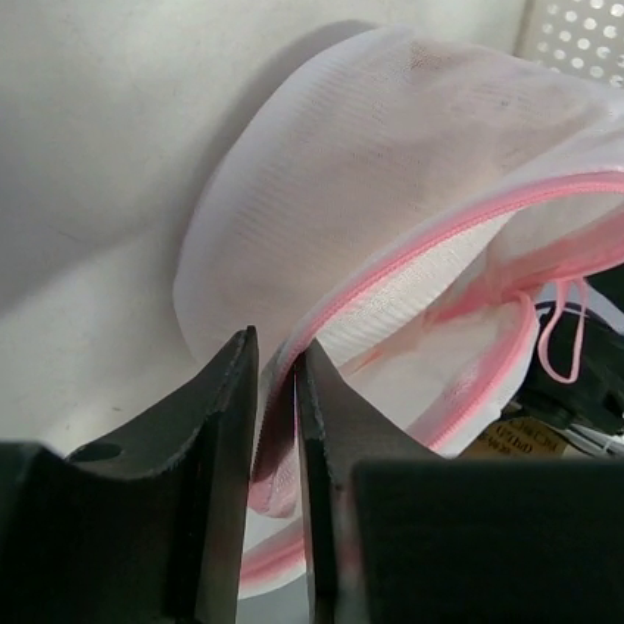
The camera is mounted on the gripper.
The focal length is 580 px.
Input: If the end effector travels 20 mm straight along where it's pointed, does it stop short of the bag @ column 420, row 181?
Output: yes
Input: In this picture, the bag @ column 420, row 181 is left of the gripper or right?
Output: Right for the bag @ column 420, row 181.
